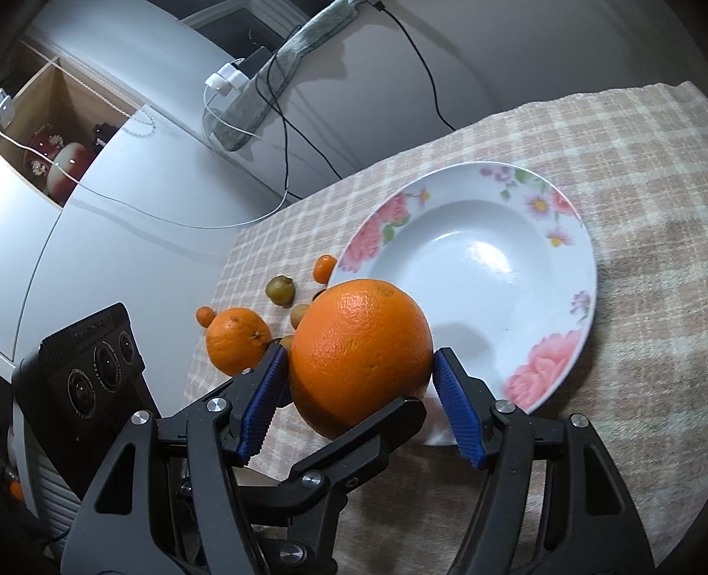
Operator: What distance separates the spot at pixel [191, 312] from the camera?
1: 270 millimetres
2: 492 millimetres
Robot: 2
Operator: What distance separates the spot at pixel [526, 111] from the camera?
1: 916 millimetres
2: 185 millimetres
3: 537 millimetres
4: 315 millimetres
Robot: 2
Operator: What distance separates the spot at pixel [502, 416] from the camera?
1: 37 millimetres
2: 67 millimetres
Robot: 2
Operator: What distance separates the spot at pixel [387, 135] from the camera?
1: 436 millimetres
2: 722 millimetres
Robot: 1
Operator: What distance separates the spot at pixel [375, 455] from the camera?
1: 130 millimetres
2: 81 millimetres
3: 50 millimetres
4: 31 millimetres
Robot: 2
